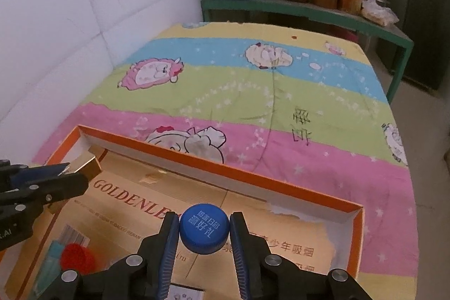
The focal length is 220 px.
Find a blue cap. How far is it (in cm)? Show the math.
Pixel: (205, 225)
Opposite edges: (204, 203), (204, 254)
Apparent size = 254 - 203 = 51 px
Actual size ≈ 3.0 cm
Distance from the camera = focal length × actual size / apparent size = 220 × 3.0 / 51 = 12.9 cm
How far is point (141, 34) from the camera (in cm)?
44.0
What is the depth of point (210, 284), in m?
0.143
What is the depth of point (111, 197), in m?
0.198
